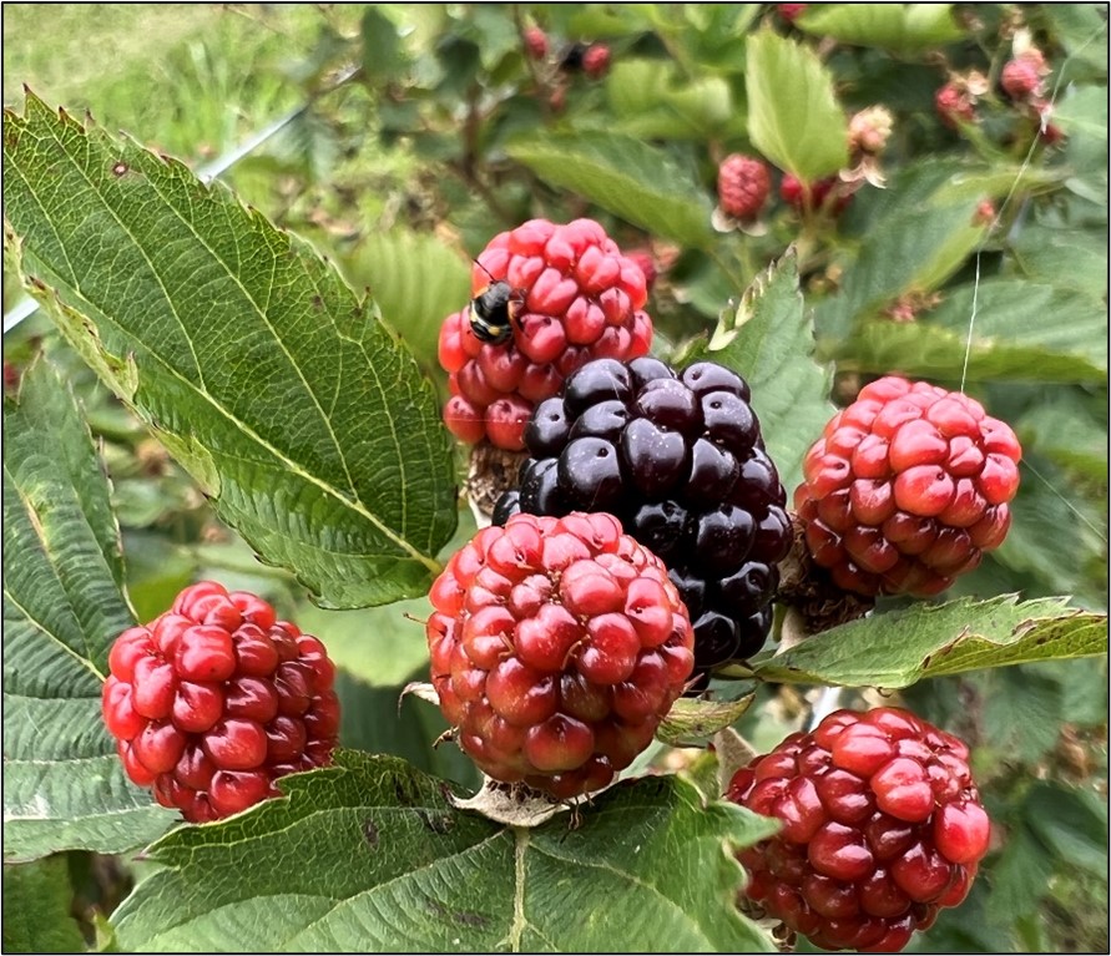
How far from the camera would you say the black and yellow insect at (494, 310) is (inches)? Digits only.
5.4
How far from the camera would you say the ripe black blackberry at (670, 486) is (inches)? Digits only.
4.8
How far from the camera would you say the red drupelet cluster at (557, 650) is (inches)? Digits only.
4.4
